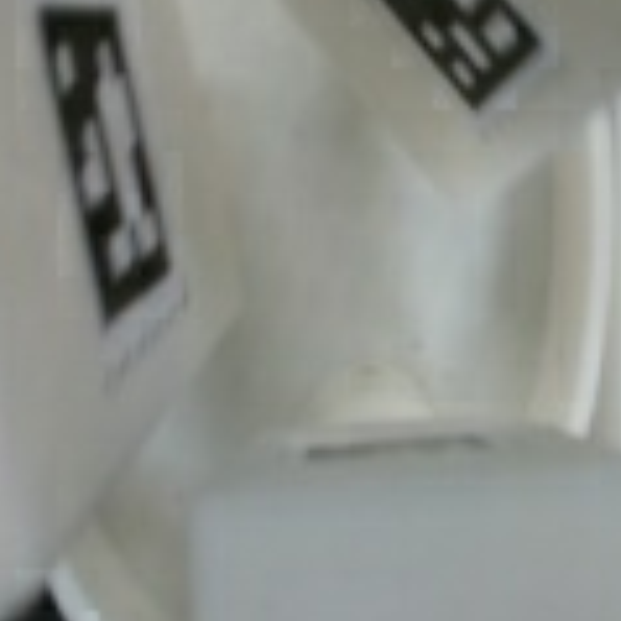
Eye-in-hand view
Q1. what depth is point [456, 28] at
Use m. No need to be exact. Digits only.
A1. 0.10

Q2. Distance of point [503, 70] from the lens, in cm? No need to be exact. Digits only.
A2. 10

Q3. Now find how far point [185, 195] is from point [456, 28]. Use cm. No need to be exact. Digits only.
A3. 5

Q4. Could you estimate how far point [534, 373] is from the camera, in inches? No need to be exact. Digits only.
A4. 6

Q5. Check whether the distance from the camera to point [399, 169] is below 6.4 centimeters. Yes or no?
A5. no

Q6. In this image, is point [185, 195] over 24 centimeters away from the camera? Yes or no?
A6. no

